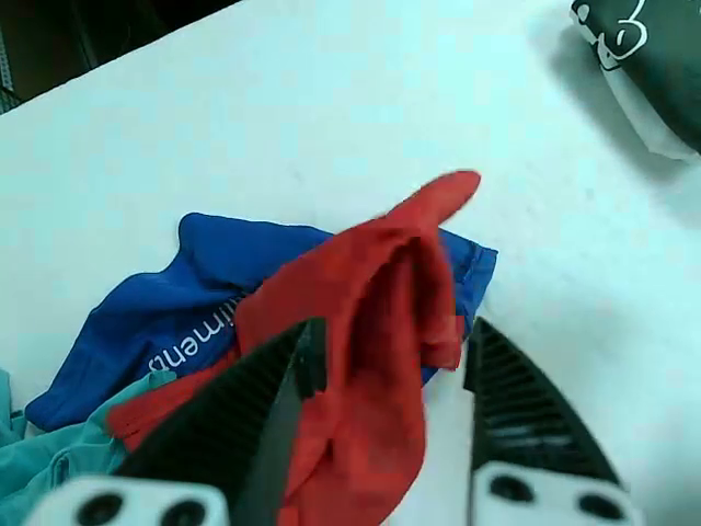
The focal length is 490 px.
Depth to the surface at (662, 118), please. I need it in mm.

323 millimeters or so.

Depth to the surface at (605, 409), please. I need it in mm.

309 millimeters or so.

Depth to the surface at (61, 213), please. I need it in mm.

402 millimeters or so.

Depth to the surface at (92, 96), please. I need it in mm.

429 millimeters or so.

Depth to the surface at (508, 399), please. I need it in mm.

98 millimeters or so.

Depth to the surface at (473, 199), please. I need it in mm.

355 millimeters or so.

